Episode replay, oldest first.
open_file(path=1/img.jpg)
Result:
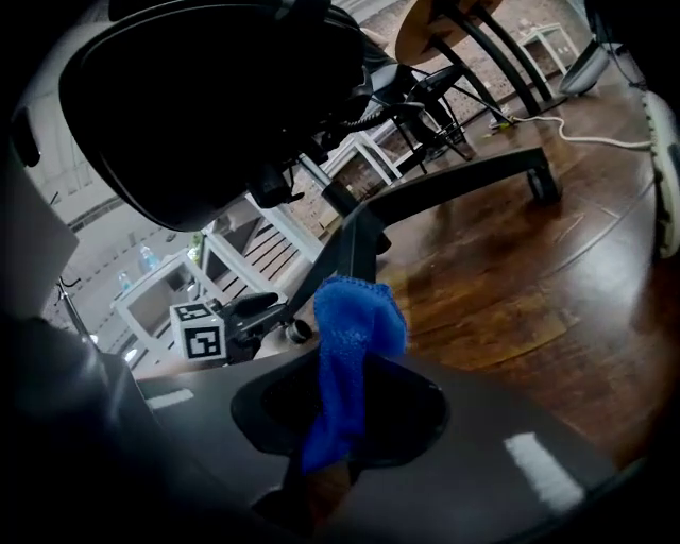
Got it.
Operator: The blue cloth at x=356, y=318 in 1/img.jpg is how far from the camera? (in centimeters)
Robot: 9.5 cm
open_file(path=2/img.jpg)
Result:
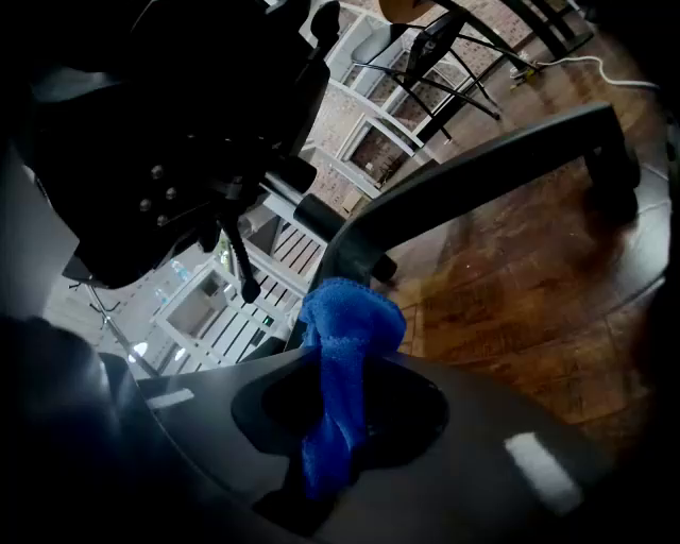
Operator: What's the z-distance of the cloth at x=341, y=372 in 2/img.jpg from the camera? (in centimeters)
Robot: 8.6 cm
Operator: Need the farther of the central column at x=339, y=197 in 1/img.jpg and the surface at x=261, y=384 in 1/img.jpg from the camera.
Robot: the central column at x=339, y=197 in 1/img.jpg
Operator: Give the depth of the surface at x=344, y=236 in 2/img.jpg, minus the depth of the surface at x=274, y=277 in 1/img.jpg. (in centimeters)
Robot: -241.7 cm
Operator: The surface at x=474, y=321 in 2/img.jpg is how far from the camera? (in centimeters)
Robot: 14.4 cm
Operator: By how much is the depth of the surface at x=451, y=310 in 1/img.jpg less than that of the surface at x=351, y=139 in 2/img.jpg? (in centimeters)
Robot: 151.3 cm
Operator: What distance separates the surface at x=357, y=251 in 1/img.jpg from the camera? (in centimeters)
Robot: 23.2 cm
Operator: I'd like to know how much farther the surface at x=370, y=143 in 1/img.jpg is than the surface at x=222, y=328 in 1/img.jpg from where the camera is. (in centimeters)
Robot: 142.4 cm
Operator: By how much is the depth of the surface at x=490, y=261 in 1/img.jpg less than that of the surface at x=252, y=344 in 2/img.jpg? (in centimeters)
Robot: 163.0 cm
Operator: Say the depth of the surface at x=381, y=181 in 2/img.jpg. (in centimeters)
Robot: 239.8 cm
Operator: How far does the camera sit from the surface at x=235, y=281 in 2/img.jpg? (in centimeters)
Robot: 98.9 cm
